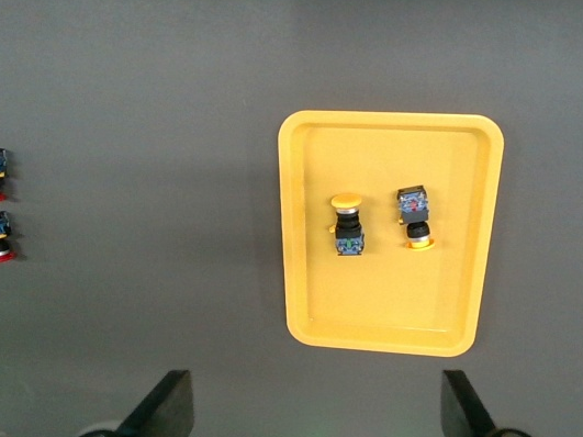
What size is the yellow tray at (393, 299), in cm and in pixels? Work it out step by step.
True span ≈ 26.7 cm
Edges: (282, 230), (490, 236)
Span in pixels = sqrt((490 - 282)^2 + (236 - 230)^2) = 208 px
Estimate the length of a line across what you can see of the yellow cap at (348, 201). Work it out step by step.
True span ≈ 3.9 cm
Edges: (331, 201), (361, 201)
Span in pixels = 361 - 331 = 30 px
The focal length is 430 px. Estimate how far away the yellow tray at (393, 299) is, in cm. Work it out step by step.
Distance from the camera = focal length * true span / span in pixels = 430 * 26.7 / 208 = 55.2 cm
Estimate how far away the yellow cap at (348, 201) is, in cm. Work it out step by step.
Distance from the camera = focal length * true span / span in pixels = 430 * 3.9 / 30 = 55.9 cm
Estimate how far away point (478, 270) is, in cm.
54.9
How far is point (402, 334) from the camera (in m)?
0.621
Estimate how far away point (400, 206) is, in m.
0.527
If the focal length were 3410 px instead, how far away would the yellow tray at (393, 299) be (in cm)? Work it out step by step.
Distance from the camera = focal length * true span / span in pixels = 3410 * 26.7 / 208 = 437.7 cm
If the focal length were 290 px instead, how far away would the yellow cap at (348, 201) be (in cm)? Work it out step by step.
Distance from the camera = focal length * true span / span in pixels = 290 * 3.9 / 30 = 37.7 cm
